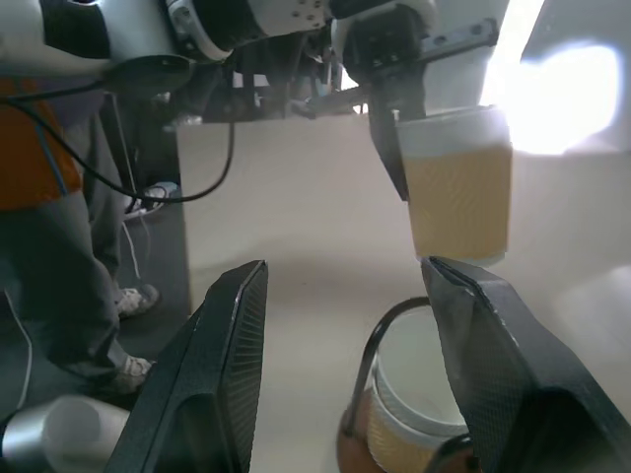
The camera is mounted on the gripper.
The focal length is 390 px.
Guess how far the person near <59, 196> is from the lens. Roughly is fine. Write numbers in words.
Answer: sixty-eight centimetres
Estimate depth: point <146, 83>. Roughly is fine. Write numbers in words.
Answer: twenty-nine centimetres
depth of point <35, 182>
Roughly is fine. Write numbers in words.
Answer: sixty-four centimetres
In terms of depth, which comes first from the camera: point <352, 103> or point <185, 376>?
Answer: point <185, 376>
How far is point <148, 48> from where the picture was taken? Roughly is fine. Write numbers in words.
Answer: twenty-seven centimetres
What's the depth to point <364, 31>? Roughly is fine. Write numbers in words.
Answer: twenty-two centimetres
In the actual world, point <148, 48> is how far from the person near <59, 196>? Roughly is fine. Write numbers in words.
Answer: fifty-four centimetres
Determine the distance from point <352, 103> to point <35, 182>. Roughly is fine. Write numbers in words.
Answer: sixty-two centimetres
